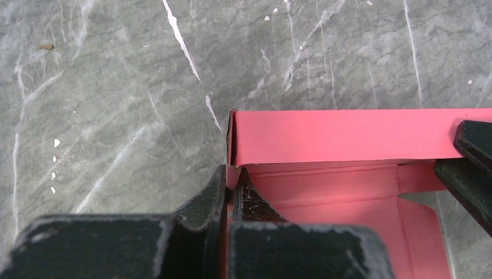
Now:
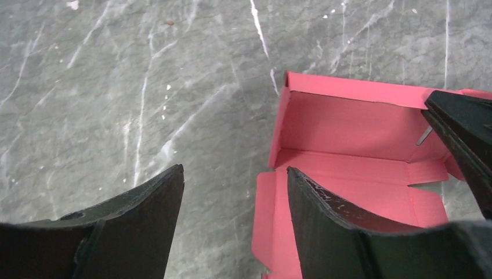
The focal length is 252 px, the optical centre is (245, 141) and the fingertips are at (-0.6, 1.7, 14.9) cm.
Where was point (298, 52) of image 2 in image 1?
[239, 68]
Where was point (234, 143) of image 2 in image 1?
[168, 209]
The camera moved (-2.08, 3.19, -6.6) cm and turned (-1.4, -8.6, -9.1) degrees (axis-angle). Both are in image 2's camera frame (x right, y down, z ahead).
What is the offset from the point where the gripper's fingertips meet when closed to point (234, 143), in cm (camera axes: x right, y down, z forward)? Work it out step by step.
Match in image 1: (168, 209)
Lens distortion: small
With the camera's turn undone = (168, 209) rotated by (1.4, 8.6, 9.1) degrees = (199, 191)
Parallax in y = 191 - 143 = 48 px
Pixels from centre = 191 - 141 = 50 px
Depth = (focal length * move down - pixels from centre * move ahead) / parallax = (252 * 3.19 - 50 * (-6.6)) / 48 = (803.88 - (-330)) / 48 = 1133.88 / 48 = 23.6 cm
Right of the camera = (x - centre x) * depth / focal length = (234 - 245) * 23.6 / 252 = -1.0 cm
Down from the camera = (y - centre y) * depth / focal length = (143 - 141) * 23.6 / 252 = 0.2 cm
From the fingertips = (right, down, depth) - fingertips = (-1.0, 0.2, 23.6) - (-0.6, 1.7, 14.9) = (-0.4, -1.5, 8.7) cm
Would closing now pinch that exact spot? no
